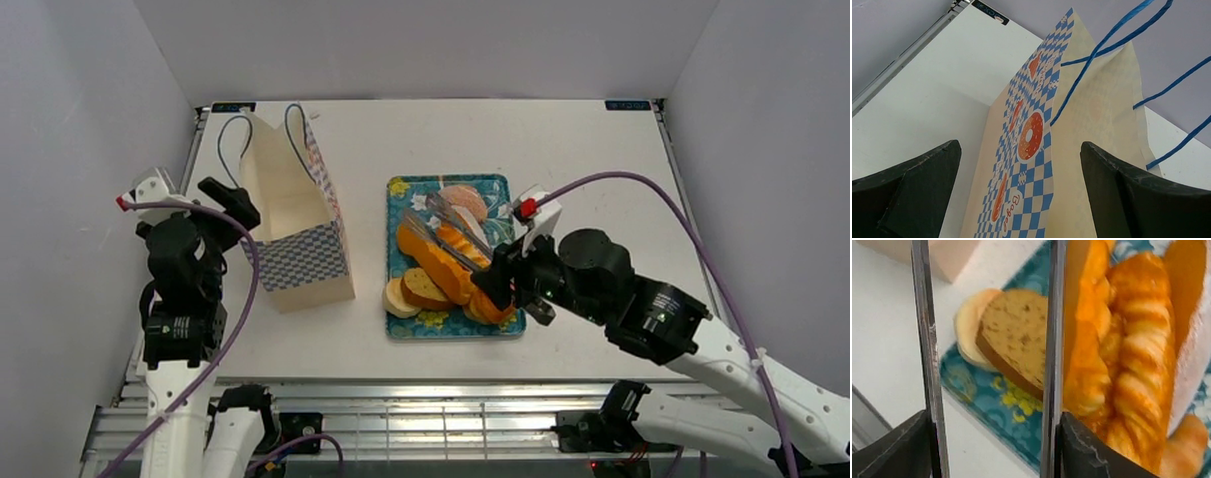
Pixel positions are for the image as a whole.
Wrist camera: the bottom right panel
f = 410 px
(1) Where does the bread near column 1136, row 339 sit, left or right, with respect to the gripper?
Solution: Right.
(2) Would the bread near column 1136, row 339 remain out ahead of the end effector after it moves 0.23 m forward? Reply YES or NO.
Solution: NO.
